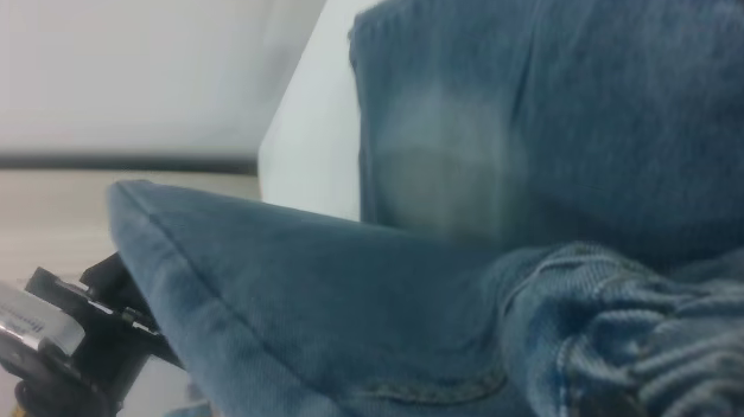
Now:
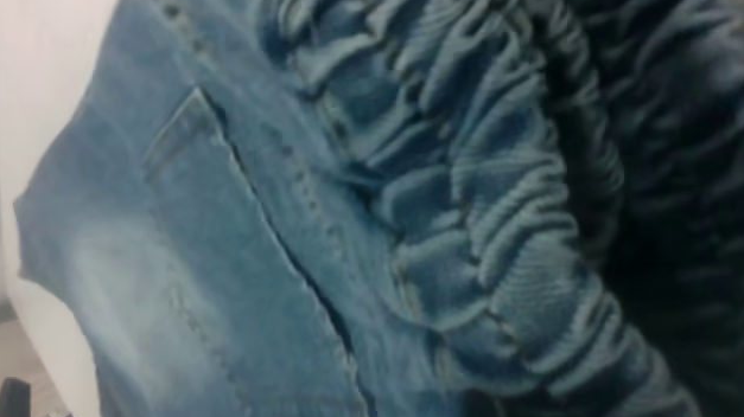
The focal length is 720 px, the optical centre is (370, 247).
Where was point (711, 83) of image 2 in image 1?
out of view
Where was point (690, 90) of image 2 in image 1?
out of view
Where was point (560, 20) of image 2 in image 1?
out of view
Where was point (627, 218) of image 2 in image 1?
out of view
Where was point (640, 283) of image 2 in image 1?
out of view
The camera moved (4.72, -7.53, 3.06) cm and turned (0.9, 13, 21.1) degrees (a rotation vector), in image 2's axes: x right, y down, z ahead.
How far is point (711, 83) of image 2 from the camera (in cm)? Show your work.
Same point in image 1: out of view, so can't triangulate
Depth by eye: about 11.5 cm
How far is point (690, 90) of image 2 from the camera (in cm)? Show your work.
Same point in image 1: out of view, so can't triangulate
Depth by eye: about 11.8 cm
